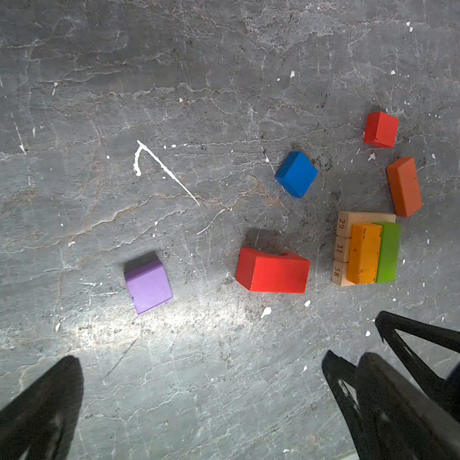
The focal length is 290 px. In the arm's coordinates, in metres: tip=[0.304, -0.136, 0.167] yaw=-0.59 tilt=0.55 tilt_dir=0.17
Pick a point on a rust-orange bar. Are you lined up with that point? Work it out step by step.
Rust-orange bar: pixel (405, 187)
Spot straight below the gripper: (138, 255)
Gap right in the picture ≈ 0.296 m
Gap up in the picture ≈ 0.045 m
Picture right, in the arm's axes = (cos(yaw), sin(yaw)) = (cos(-0.59), sin(-0.59)) = (0.831, -0.556)
Picture up, in the arm's axes = (-sin(yaw), cos(yaw)) = (0.556, 0.831)
Move = gap right · picture right + gap up · picture up = 0.296 · (0.831, -0.556) + 0.045 · (0.556, 0.831) = (0.271, -0.127) m
Target = tip + move = (0.304, -0.136) + (0.271, -0.127) = (0.575, -0.263) m
Length of the move = √(0.271² + (-0.127)²) = 0.299 m
Lined up (within 0.02 m)? 0.299 ≥ 0.02, so no
